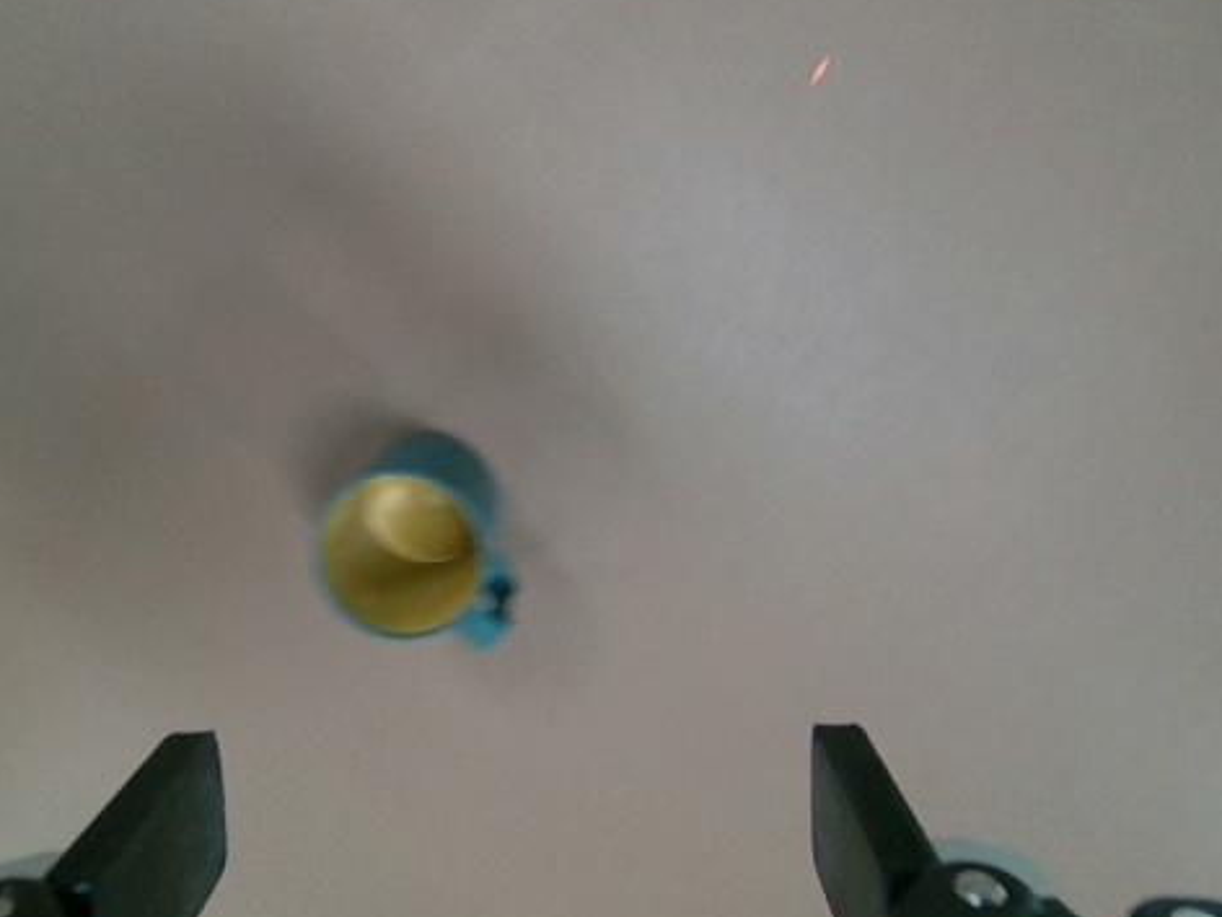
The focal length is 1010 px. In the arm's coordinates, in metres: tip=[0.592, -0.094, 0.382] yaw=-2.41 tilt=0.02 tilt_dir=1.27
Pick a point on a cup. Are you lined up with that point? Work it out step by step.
Cup: pixel (407, 558)
Where the gripper would land: (571, 399)
Error right in the image ~ -0.088 m
Error up in the image ~ -0.082 m
Image right, in the arm's axes = (cos(yaw), sin(yaw)) = (cos(-2.41), sin(-2.41)) = (-0.744, -0.668)
Image up, in the arm's axes = (-sin(yaw), cos(yaw)) = (0.668, -0.744)
Move = error right * image right + error up * image up = -0.088 * (-0.744, -0.668) + (-0.082) * (0.668, -0.744) = (0.011, 0.120) m
Goal = tip + move = (0.592, -0.094) + (0.011, 0.120) = (0.603, 0.026) m
Length of the move = sqrt(0.011**2 + 0.120**2) = 0.121 m
Lined up (within 0.02 m)? 0.121 >= 0.02, so no
